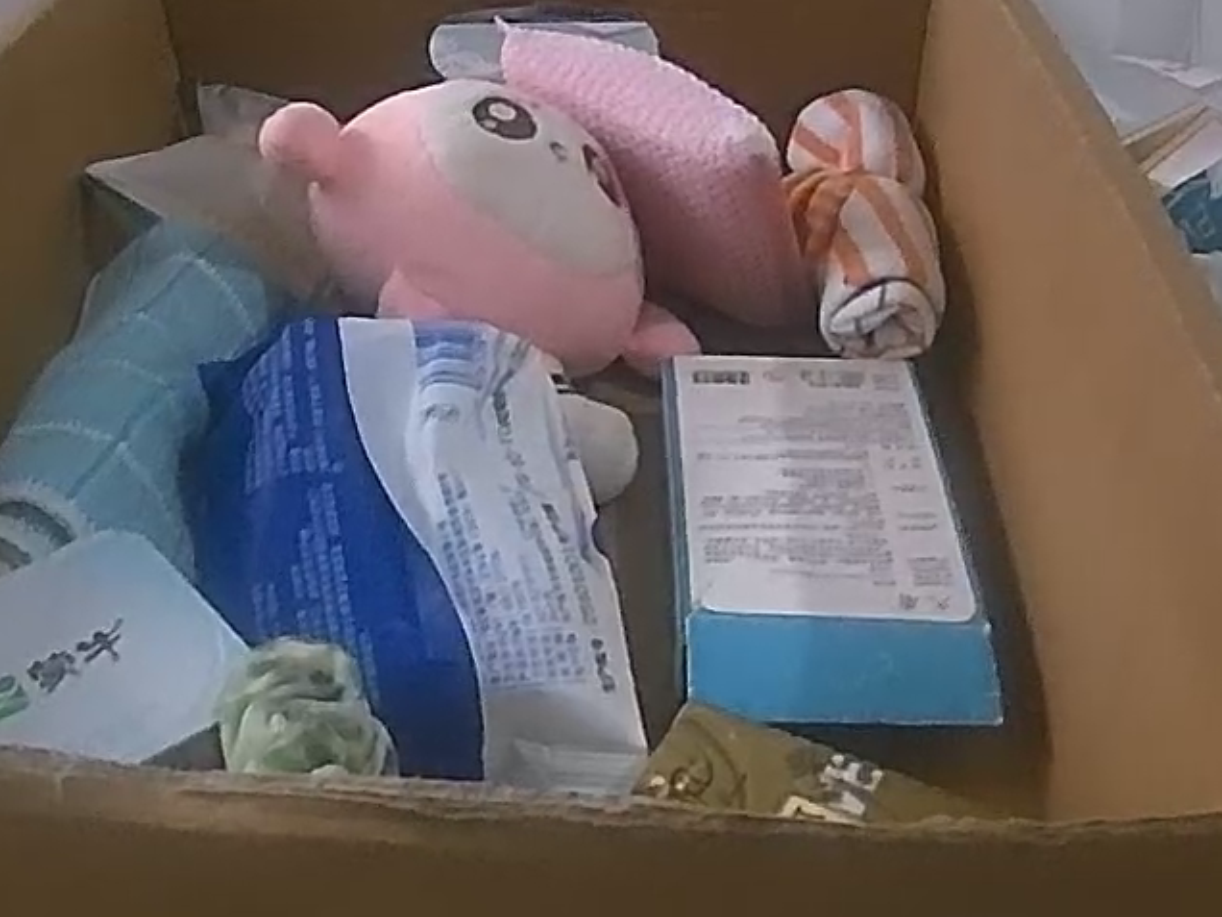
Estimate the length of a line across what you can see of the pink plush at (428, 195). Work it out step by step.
True size ≈ 12.0 cm
Opposite edges: (257, 143), (644, 262)
Size in the image = √((644 - 257)² + (262 - 143)²) = 405 px
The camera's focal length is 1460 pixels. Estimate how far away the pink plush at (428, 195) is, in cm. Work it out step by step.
Depth = focal length × true size / size in the image = 1460 × 12.0 / 405 = 43.3 cm
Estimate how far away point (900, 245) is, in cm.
39.9
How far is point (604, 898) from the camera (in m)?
0.188
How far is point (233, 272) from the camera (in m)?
0.426
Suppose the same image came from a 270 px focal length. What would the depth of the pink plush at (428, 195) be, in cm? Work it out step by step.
Depth = focal length × true size / size in the image = 270 × 12.0 / 405 = 8.0 cm
